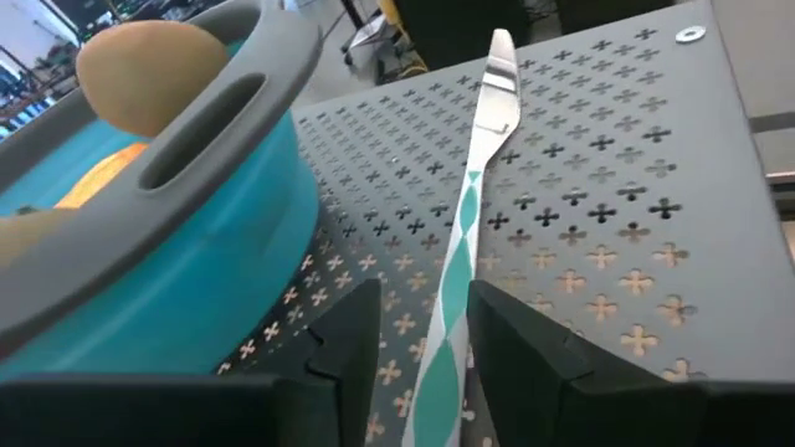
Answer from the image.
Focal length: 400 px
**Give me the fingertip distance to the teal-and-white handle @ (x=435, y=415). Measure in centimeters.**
3.0 cm.

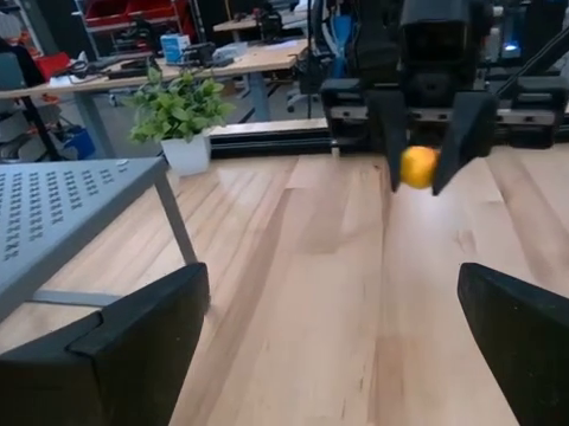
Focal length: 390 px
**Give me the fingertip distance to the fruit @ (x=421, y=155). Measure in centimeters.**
18.9 cm.

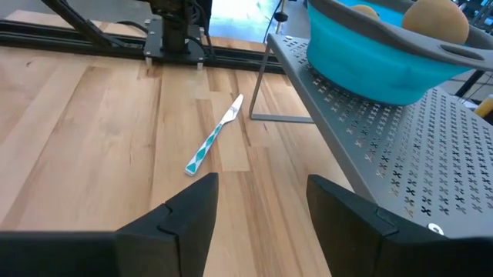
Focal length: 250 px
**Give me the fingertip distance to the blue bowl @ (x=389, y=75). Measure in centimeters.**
18.0 cm.

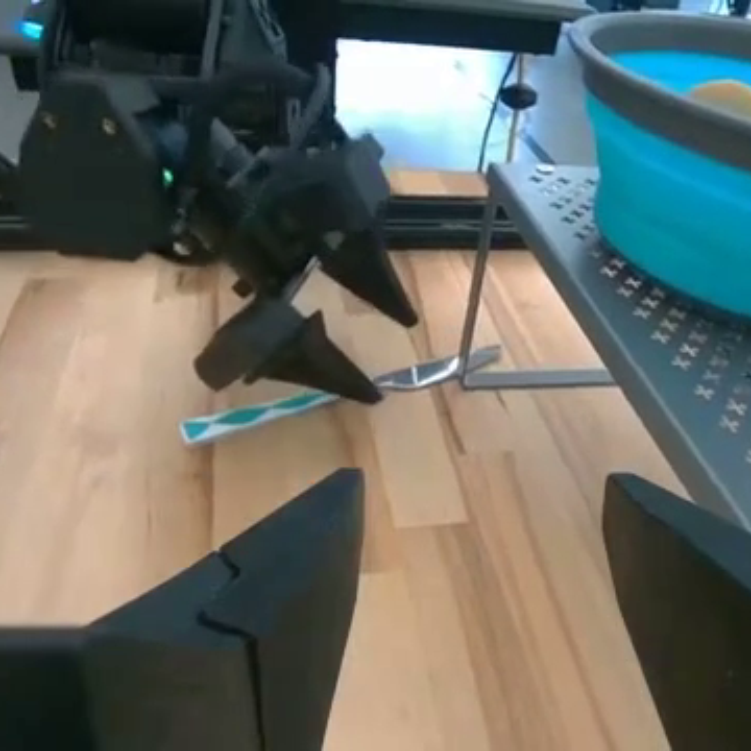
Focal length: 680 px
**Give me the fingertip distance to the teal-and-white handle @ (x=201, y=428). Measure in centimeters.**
32.6 cm.

